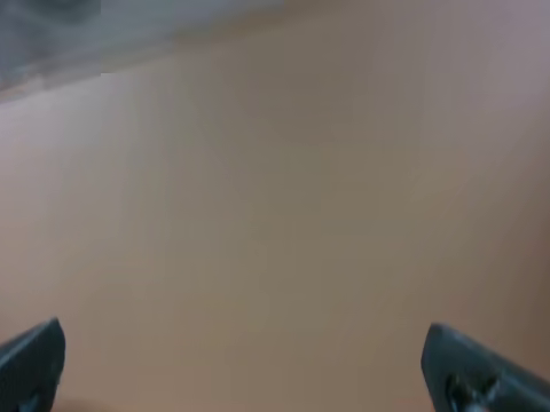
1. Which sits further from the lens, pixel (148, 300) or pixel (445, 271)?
Pixel (148, 300)
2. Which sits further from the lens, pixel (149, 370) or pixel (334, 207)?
Pixel (149, 370)
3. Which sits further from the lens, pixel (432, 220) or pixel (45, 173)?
Pixel (45, 173)
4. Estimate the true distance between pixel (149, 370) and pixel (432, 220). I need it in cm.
59.9 cm
